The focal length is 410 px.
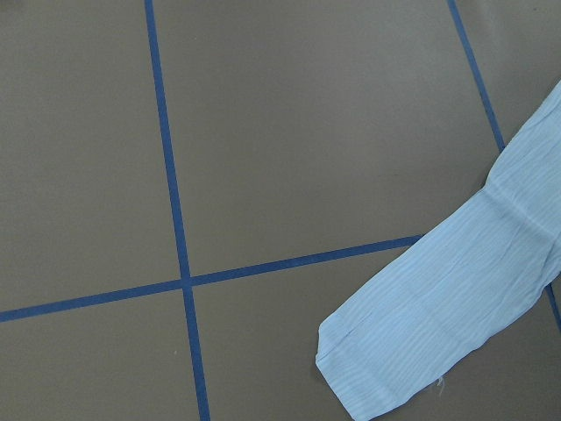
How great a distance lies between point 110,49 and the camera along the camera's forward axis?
0.492 metres

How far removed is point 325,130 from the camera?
1.608ft

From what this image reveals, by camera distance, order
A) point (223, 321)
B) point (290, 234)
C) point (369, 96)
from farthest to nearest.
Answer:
point (369, 96)
point (290, 234)
point (223, 321)

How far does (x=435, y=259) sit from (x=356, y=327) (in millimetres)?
120

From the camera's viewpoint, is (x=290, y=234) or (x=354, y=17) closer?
(x=290, y=234)

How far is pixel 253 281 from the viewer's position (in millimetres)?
439

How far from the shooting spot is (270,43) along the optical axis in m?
0.513

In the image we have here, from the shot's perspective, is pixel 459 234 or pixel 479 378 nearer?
pixel 479 378

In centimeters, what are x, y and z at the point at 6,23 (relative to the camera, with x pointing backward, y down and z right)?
(-48.9, -23.0, -33.2)

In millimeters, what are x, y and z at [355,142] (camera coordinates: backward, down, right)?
(-489, -84, 89)

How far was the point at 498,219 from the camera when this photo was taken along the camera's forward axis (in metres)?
0.479

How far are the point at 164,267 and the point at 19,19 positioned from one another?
1.166 feet

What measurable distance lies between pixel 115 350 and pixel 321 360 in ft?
0.685

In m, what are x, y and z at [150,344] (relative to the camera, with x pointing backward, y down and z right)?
(-0.415, 0.134, -0.133)

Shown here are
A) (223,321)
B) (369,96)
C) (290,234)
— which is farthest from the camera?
(369,96)

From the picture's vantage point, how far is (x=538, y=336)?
450mm

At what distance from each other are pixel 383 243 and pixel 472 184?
13.5 centimetres

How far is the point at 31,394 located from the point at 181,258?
7.53 inches

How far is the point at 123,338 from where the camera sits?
0.414 meters

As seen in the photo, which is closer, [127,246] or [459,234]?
[127,246]

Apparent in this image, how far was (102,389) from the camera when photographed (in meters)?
0.400

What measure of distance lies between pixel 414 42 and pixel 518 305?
1.140 feet

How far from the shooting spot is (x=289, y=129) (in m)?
0.486
